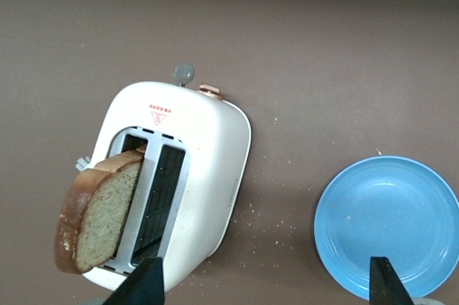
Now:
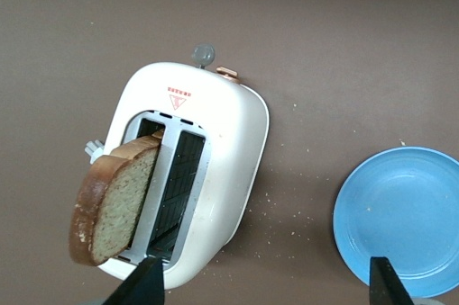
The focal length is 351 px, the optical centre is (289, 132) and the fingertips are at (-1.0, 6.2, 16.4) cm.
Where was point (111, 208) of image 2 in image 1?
[94, 218]
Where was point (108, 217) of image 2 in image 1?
[92, 226]
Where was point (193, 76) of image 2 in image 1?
[173, 93]
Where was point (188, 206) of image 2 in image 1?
[170, 216]
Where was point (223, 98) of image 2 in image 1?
[201, 113]
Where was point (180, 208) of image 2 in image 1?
[165, 218]
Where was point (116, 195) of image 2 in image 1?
[99, 206]
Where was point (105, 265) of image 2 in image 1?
[90, 274]
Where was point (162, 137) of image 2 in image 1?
[145, 151]
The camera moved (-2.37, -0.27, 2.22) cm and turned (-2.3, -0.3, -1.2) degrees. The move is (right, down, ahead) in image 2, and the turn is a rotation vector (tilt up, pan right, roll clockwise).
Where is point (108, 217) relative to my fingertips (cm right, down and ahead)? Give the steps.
Match in image 1: (92, 226)
Lens distortion: small, but there's too little parallax to triangulate reliably
Estimated depth ≈ 28.3 cm
Right of the camera ≈ -14.8 cm
Down from the camera ≈ 6.9 cm
From the fingertips = (right, down, depth) − fingertips = (-14.8, 6.9, 28.3) − (-1.0, 6.2, 16.4) = (-13.8, 0.7, 11.9) cm
Between the fingers? no
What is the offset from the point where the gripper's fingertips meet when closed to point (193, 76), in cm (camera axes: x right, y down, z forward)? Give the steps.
Match in image 1: (173, 93)
Lens distortion: small
Corrected for the turn = (173, 93) rotated by (2.3, 0.3, 1.2) degrees = (175, 76)
Disparity in x = 175 − 193 = -18 px
Pixels from centre = 175 − 289 = -114 px
Depth = (focal length × move right − pixels from centre × move ahead) / disparity = (351 × (-2.37) − (-114) × 2.22) / (-18) = (-831.87 − (-253.08)) / (-18) = -578.79 / (-18) = 32.2 cm
Right of the camera = (x − centre x) × depth / focal length = (193 − 289) × 32.2 / 351 = -8.8 cm
Down from the camera = (y − centre y) × depth / focal length = (76 − 132) × 32.2 / 351 = -5.1 cm
From the fingertips = (right, down, depth) − fingertips = (-8.8, -5.1, 32.2) − (-1.0, 6.2, 16.4) = (-7.8, -11.3, 15.8) cm
Between the fingers? no
